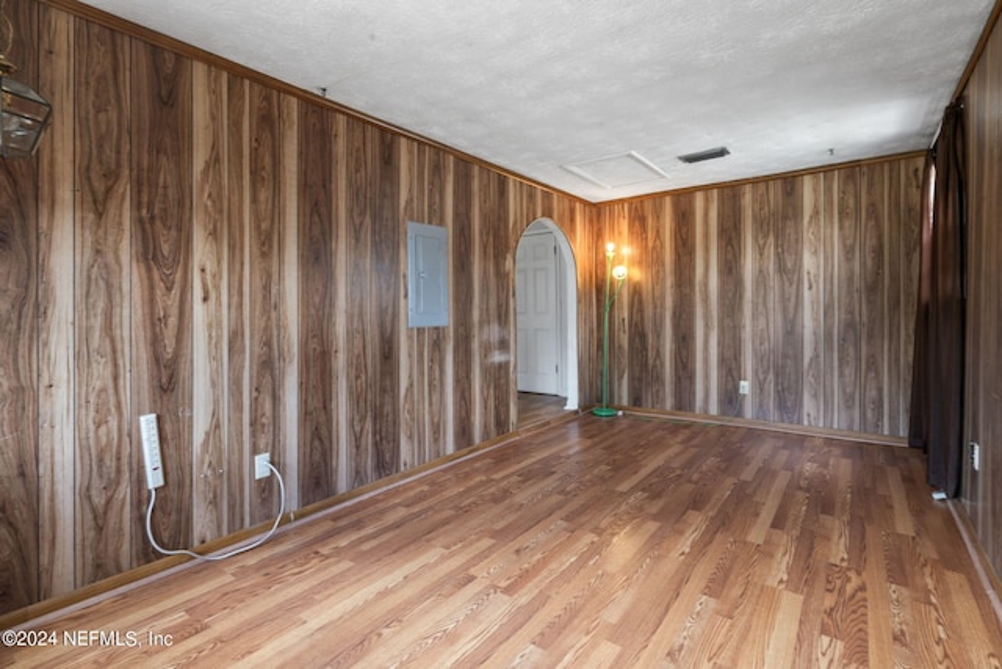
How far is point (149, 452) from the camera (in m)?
2.223
